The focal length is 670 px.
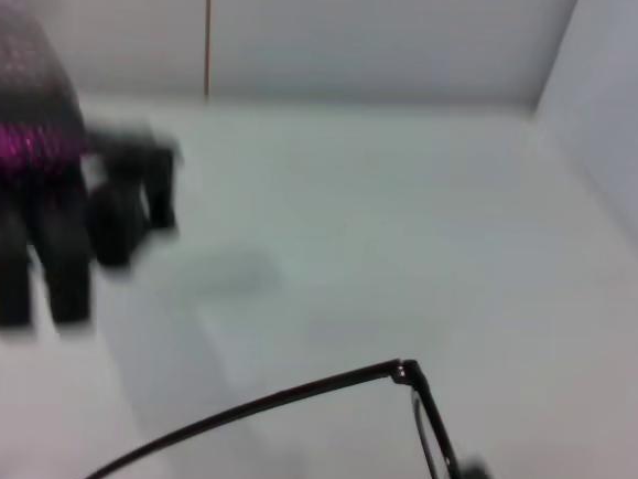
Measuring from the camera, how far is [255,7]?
0.672 metres

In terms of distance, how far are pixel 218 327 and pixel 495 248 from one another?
25.4 cm

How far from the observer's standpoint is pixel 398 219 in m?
0.578

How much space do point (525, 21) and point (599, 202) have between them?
0.215 metres

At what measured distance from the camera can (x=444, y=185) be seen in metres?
0.626

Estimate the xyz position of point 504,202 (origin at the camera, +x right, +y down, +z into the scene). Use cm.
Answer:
(17.2, -3.4, 62.4)

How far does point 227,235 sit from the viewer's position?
527 mm

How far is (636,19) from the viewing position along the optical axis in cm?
59.7

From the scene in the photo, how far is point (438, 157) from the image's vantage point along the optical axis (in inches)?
25.97

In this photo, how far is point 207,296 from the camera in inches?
18.79

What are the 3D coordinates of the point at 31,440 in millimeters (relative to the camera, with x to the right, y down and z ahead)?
(-162, 113, 378)

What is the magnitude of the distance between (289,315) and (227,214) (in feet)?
0.373

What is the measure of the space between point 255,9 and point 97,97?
7.03 inches

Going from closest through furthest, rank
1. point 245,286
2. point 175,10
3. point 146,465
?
point 146,465 < point 245,286 < point 175,10

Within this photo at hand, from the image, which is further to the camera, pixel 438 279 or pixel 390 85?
pixel 390 85

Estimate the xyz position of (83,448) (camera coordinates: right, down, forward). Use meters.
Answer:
(-0.134, 0.118, 0.380)

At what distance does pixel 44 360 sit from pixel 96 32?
377mm

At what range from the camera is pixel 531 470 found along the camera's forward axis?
42.3 cm

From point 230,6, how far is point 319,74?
11.9 centimetres

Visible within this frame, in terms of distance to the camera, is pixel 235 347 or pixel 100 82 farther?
pixel 100 82

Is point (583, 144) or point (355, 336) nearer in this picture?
point (355, 336)

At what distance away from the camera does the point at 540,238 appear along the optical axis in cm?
59.6

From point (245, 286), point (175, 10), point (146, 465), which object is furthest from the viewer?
point (175, 10)
